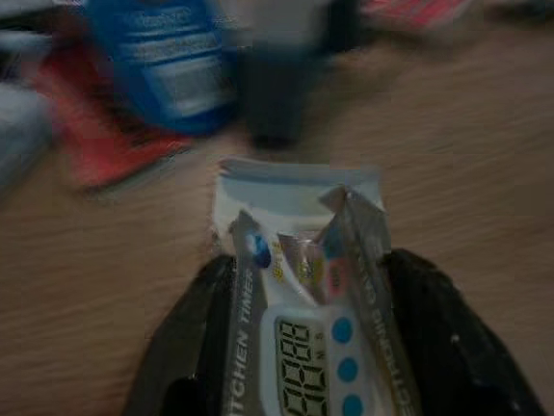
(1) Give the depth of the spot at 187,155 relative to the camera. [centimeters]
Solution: 15.1 cm
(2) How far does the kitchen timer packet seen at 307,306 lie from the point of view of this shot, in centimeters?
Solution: 10.0 cm
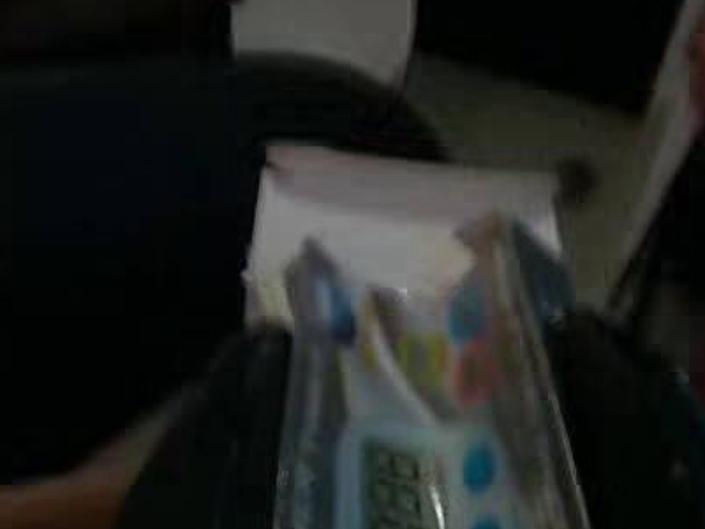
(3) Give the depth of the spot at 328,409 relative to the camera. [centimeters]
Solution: 10.4 cm
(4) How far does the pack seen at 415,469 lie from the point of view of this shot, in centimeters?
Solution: 10.1 cm
